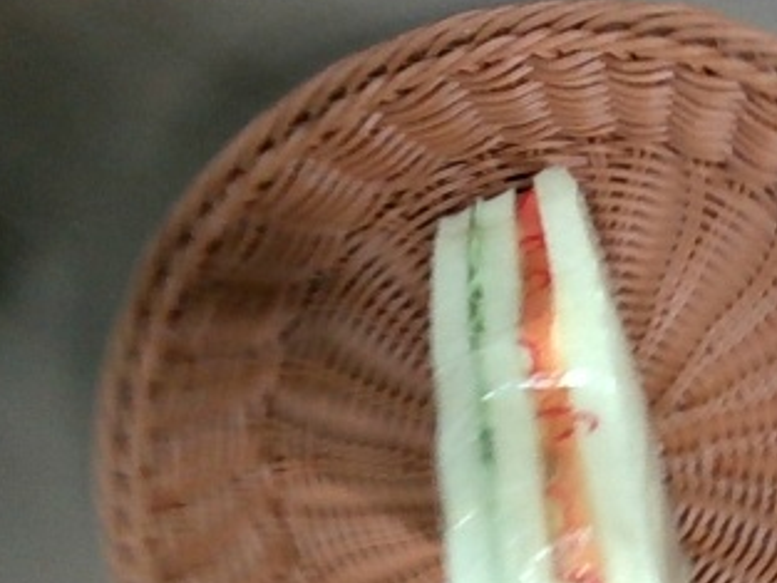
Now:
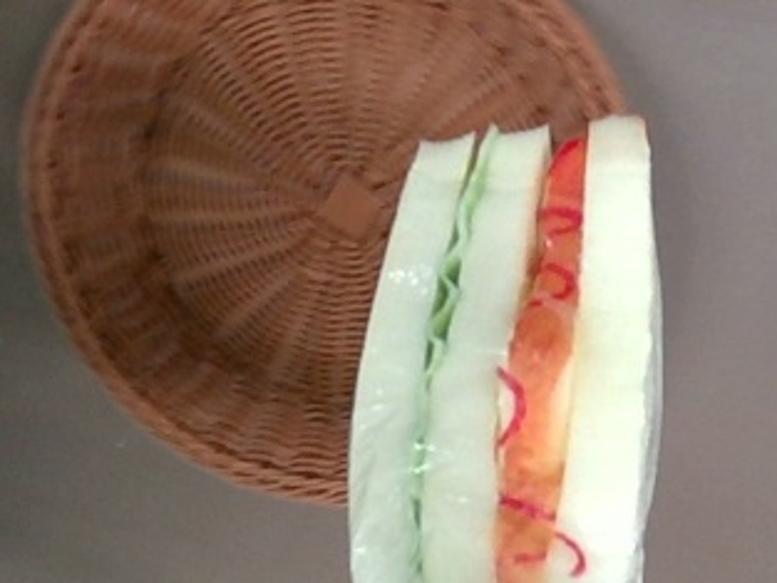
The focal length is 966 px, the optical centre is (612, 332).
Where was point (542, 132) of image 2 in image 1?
moved
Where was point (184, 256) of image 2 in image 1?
[313, 467]
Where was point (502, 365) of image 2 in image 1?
moved
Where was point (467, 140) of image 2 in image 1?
moved
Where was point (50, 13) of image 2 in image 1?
[225, 71]
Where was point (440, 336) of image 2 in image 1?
moved
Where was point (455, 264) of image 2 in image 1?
moved
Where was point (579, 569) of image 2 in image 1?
moved
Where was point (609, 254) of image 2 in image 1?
moved
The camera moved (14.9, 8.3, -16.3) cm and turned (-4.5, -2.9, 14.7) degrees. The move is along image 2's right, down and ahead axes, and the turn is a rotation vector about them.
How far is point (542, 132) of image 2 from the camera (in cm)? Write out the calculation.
Same point in image 1: it moved, so can't triangulate
Estimated depth ≈ 17.9 cm
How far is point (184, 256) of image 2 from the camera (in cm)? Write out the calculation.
Same point in image 1: (313, 467)
Lens distortion: small
With the camera's turn undone = (313, 467) rotated by (4.5, 2.9, -14.7) degrees = (401, 453)
Parallax in x = 401 − 184 = 217 px
Pixels from centre = 401 − 612 = -211 px
Depth = (focal length × move right − pixels from centre × move ahead) / parallax = (966 × 14.9 − (-211) × (-16.3)) / 217 = (14393.4 − 3439.3) / 217 = 10954.1 / 217 = 50.5 cm
